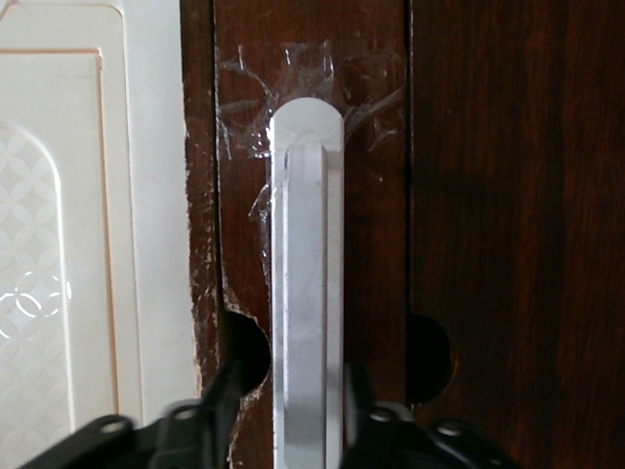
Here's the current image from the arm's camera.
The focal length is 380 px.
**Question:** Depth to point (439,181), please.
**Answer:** 15.9 cm

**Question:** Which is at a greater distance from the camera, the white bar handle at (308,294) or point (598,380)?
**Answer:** point (598,380)

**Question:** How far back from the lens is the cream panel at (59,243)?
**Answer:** 17.8 cm

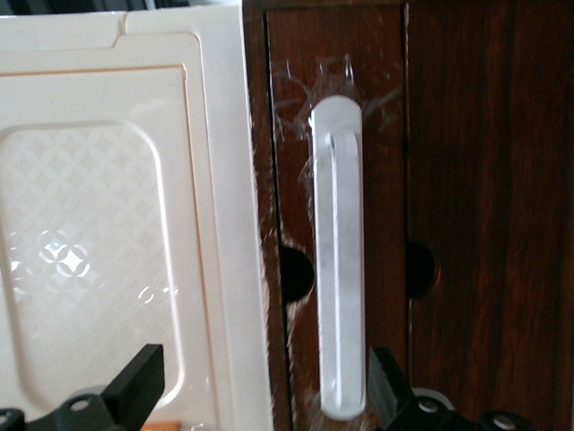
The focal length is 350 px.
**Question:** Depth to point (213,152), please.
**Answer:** 22.6 cm

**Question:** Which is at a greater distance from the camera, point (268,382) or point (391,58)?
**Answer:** point (268,382)

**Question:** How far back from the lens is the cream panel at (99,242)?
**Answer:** 23.9 cm

